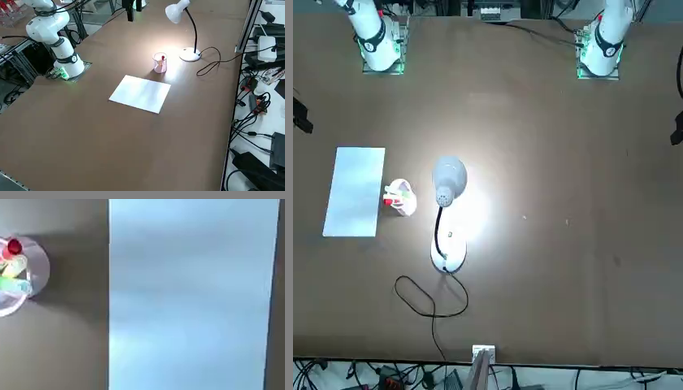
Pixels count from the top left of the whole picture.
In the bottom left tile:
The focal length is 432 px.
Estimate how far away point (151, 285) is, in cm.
56.0
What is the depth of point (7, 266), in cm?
46.1
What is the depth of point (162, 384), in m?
0.590
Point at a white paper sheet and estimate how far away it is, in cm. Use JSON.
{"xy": [191, 299], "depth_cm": 56.4}
